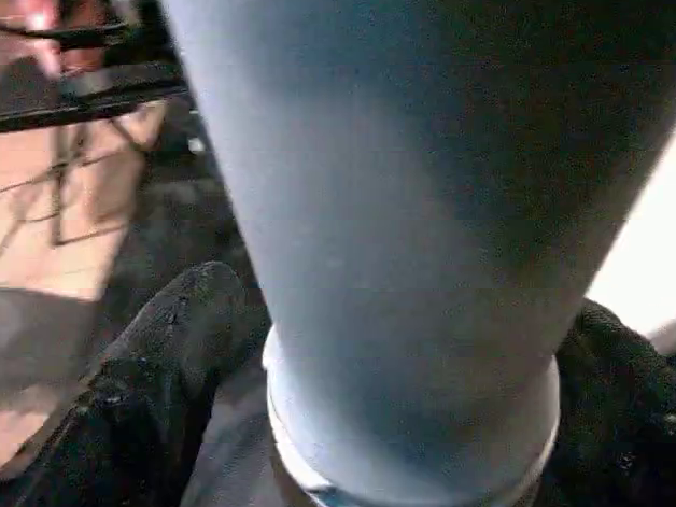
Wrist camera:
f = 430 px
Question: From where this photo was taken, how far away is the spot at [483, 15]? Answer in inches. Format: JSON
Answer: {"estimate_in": 1.3}

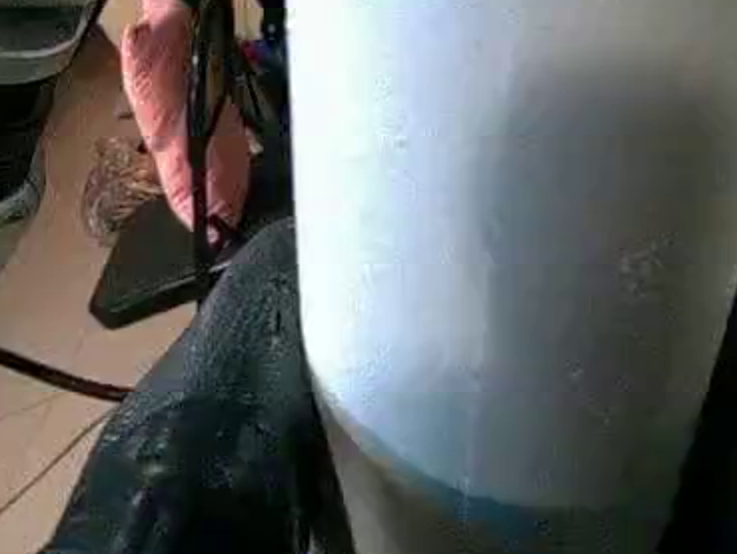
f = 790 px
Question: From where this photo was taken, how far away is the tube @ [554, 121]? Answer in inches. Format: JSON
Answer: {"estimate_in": 2.0}

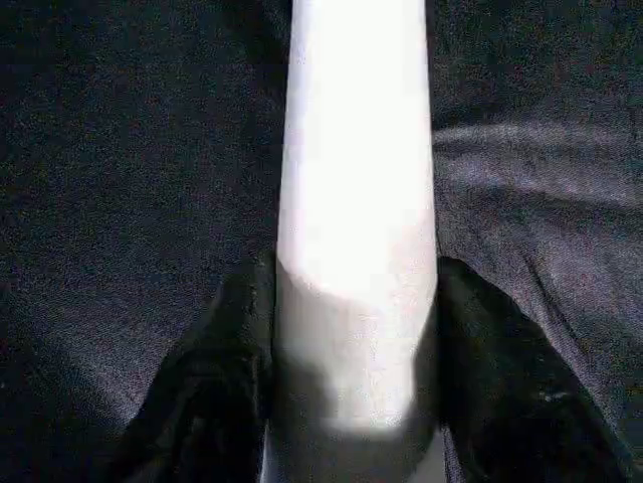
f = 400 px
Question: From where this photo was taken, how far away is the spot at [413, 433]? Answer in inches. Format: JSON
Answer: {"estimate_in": 3.1}

